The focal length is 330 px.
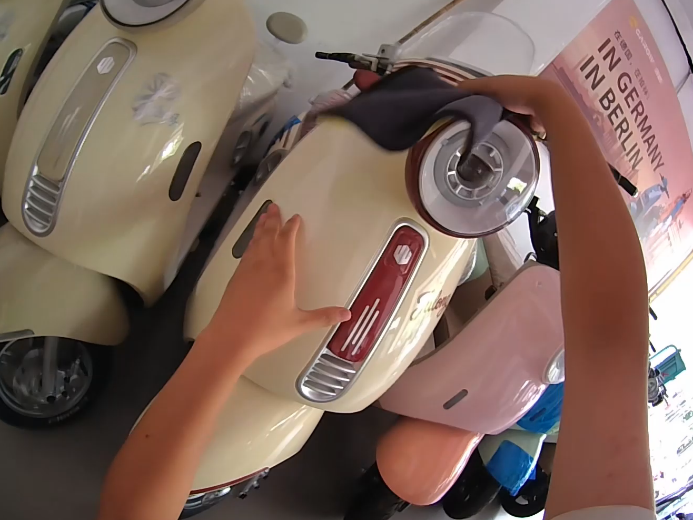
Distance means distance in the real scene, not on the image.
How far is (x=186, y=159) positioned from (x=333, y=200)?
0.733ft

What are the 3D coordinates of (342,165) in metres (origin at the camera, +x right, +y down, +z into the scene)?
(-0.006, -0.138, 0.463)

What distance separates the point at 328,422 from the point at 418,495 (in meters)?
0.403

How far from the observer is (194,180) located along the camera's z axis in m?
0.441

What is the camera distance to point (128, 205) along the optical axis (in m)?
0.383

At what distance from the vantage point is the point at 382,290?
1.361ft

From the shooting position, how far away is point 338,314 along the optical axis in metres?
0.359

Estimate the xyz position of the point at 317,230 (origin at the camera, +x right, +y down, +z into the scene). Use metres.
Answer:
(-0.042, -0.043, 0.471)

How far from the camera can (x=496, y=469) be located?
0.881m

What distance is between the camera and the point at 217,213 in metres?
1.081

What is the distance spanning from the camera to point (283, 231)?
0.360m

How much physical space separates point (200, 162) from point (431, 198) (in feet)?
1.195

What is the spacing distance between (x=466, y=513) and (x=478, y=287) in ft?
3.170

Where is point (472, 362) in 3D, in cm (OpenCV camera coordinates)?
(30.1, 24.2, 70.5)

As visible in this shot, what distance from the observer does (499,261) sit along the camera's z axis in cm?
133.1

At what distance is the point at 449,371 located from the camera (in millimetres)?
725
